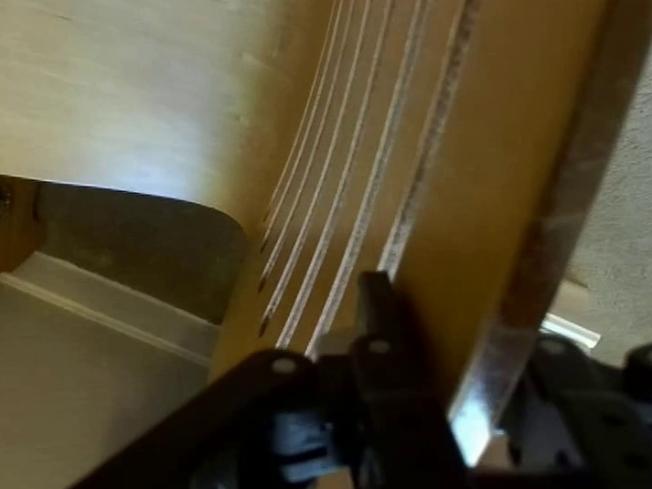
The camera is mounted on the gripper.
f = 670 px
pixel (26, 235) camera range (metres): 1.119
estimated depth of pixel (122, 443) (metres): 0.973
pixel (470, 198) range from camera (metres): 0.126
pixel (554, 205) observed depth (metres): 0.102
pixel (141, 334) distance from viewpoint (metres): 1.141
